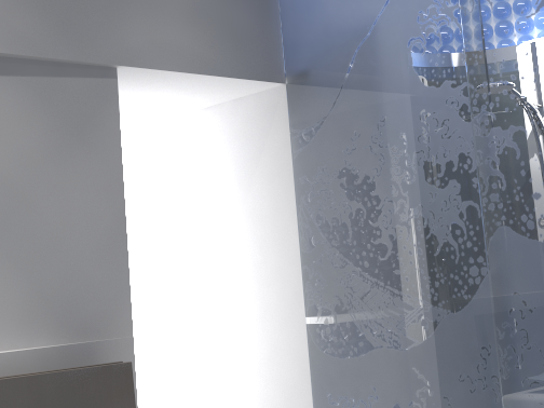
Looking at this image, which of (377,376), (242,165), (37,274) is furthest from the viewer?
(242,165)

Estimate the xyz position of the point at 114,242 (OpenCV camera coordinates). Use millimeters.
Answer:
(-629, 154, 3808)

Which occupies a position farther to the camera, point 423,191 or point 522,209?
point 423,191

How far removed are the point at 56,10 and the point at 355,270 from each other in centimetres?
168

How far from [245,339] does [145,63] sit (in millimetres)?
1552

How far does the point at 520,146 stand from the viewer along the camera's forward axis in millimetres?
3578

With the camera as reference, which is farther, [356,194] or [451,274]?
[356,194]

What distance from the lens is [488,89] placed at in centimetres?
367

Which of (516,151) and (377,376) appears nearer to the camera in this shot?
(516,151)

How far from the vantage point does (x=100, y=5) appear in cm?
384

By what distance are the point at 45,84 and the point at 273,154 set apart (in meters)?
1.32

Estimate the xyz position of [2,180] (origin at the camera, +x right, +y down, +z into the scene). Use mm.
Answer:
(-1003, -85, 3501)

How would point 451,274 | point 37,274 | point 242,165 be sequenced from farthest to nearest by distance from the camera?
1. point 242,165
2. point 451,274
3. point 37,274

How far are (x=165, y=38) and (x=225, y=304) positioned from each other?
1.50 meters

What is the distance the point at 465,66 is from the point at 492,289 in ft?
2.82

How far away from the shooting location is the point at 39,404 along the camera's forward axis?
10.7 feet

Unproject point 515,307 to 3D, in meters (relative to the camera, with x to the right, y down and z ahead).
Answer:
(0.89, 0.38, 3.61)

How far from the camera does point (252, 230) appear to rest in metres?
4.74

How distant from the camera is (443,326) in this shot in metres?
3.88

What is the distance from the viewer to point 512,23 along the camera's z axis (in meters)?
3.60

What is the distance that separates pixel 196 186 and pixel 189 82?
0.86 metres

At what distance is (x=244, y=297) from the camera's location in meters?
4.79

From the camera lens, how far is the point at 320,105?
436 cm
